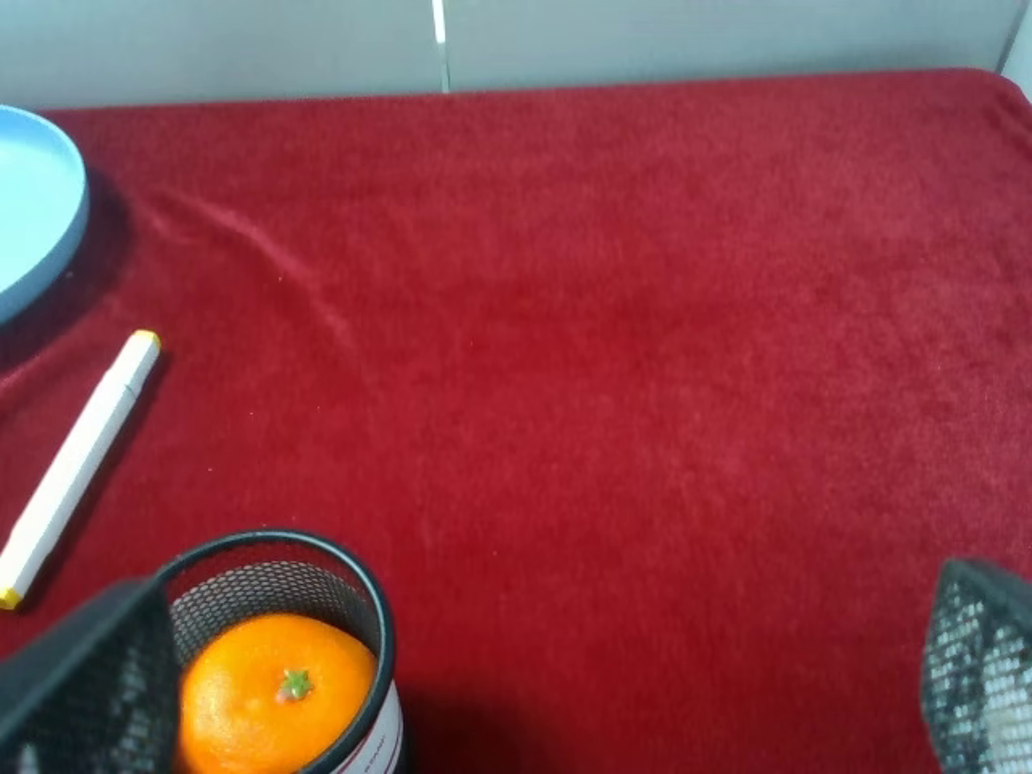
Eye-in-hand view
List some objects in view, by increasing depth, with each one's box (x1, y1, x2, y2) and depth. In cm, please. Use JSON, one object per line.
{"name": "orange fruit", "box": [177, 613, 376, 774], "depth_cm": 31.2}
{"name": "black mesh cup", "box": [158, 531, 408, 774], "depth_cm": 33.0}
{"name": "white marker", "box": [0, 331, 160, 610], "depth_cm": 42.5}

